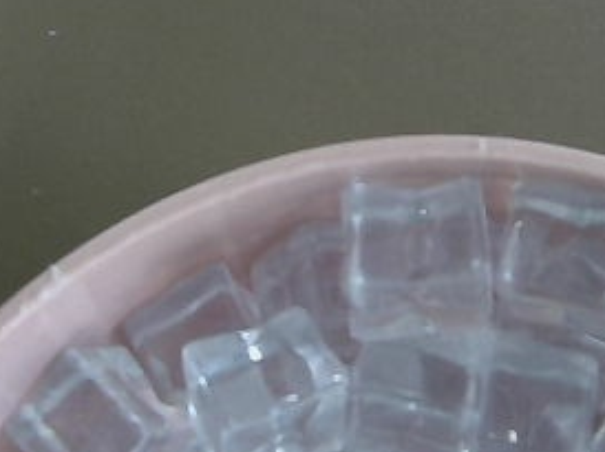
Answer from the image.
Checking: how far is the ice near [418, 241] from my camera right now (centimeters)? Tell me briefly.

17.3 centimetres.

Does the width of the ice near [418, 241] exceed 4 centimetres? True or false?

false

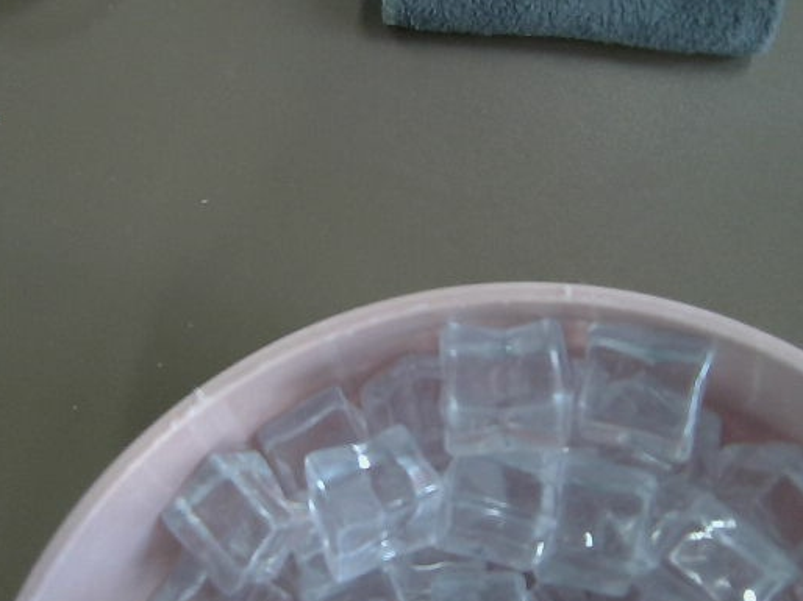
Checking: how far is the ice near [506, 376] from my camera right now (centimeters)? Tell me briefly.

14.4 centimetres.

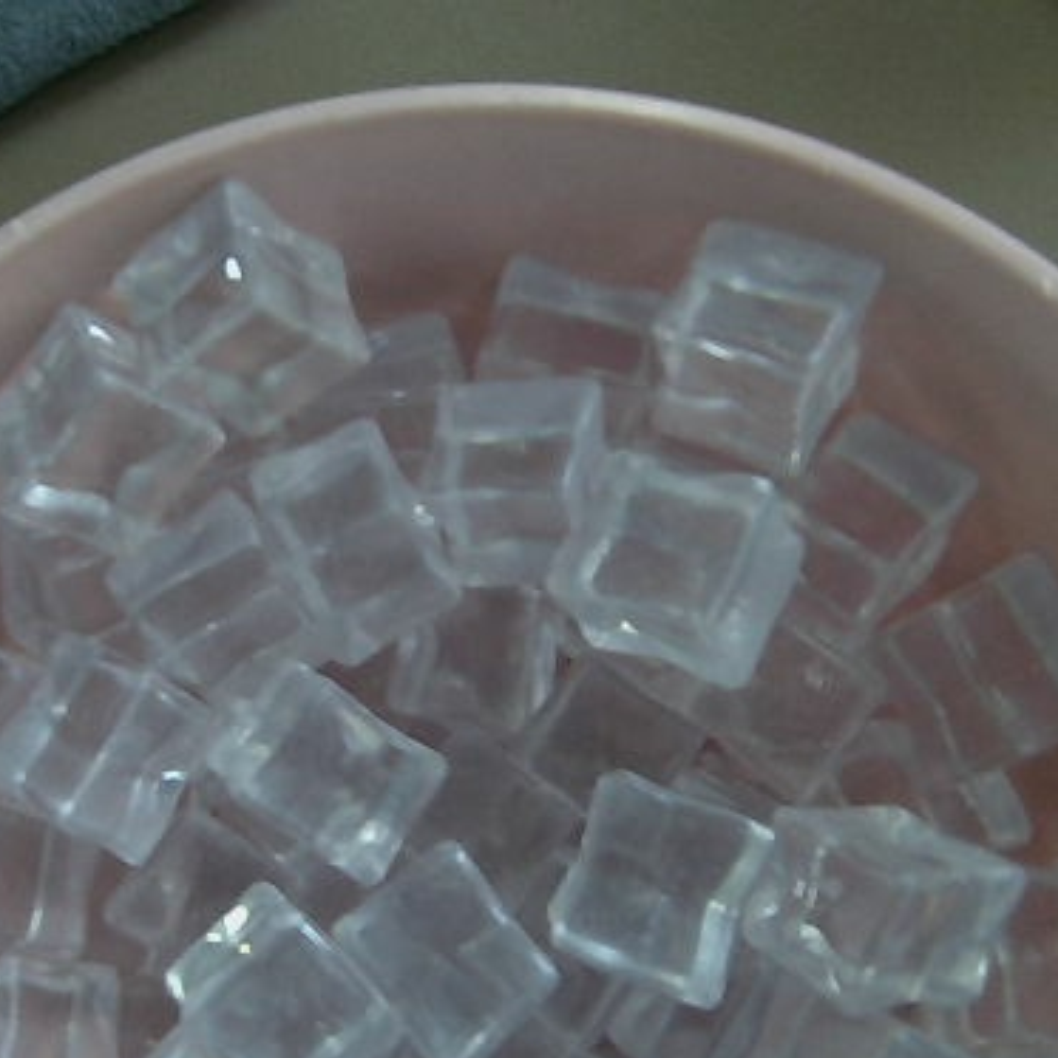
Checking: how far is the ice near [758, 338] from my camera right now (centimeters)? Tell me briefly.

16.5 centimetres.

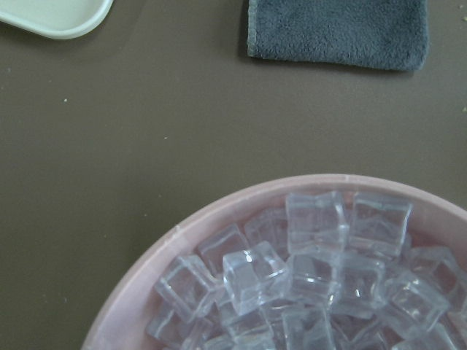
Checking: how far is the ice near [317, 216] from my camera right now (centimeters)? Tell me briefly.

14.6 centimetres.

